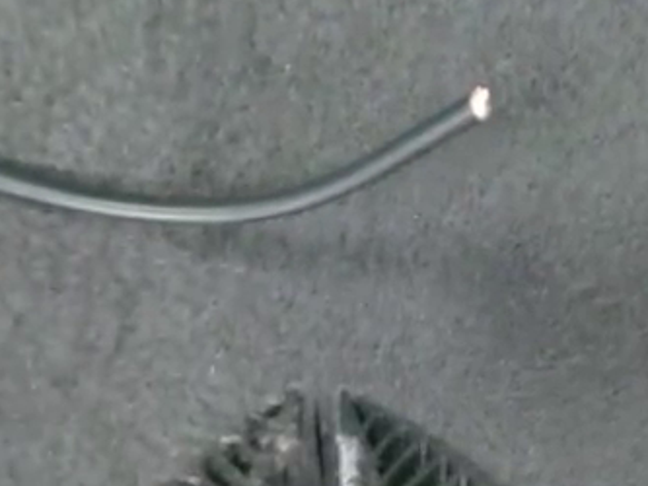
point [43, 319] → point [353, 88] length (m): 0.07
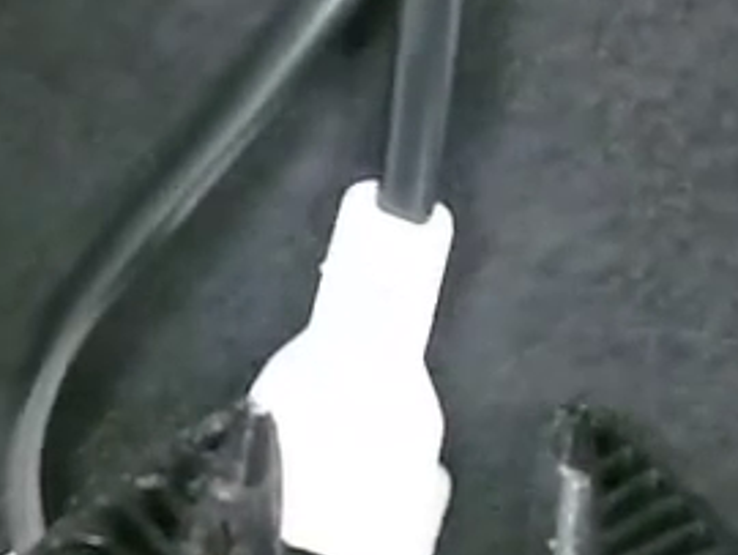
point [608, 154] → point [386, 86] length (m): 0.02
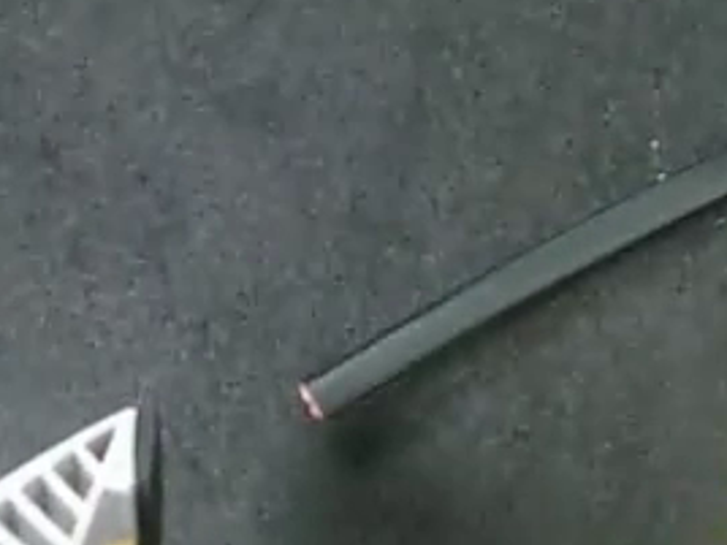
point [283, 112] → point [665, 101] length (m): 0.05
